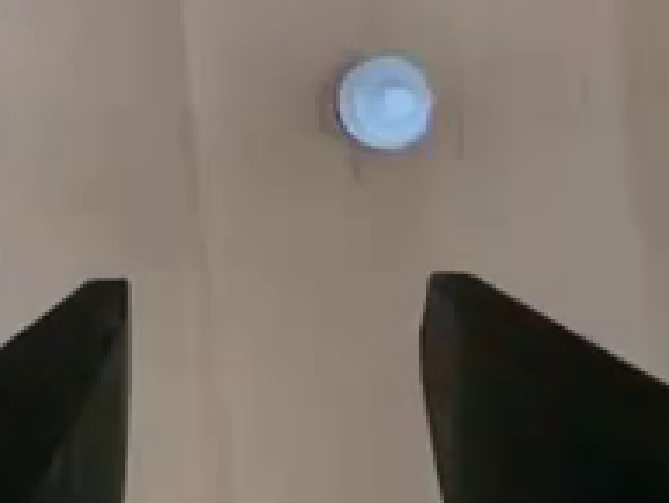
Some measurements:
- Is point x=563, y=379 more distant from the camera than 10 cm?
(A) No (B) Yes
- (A)
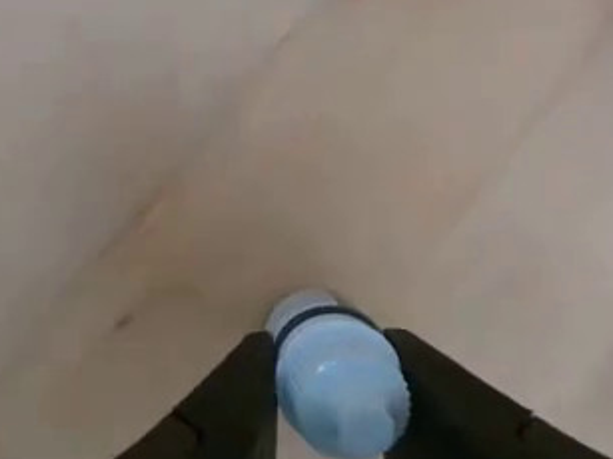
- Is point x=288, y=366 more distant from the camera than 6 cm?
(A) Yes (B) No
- (A)
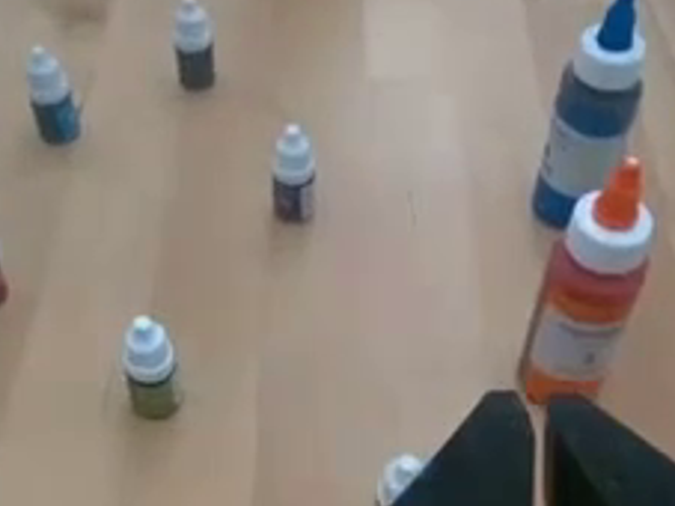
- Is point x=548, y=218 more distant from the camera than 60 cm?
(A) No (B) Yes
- (A)
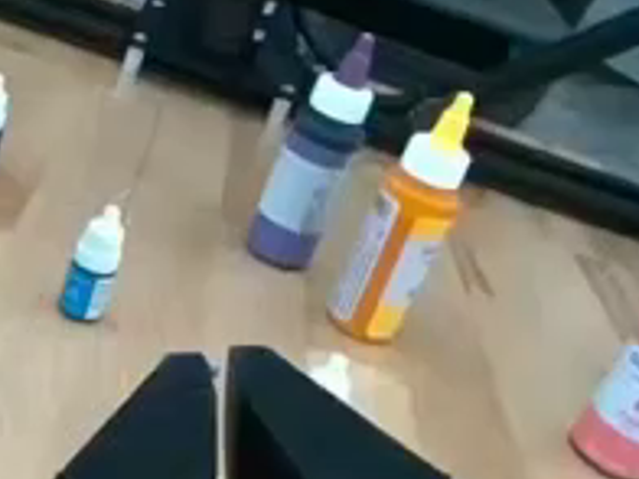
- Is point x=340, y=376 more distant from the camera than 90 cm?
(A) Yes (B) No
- (B)
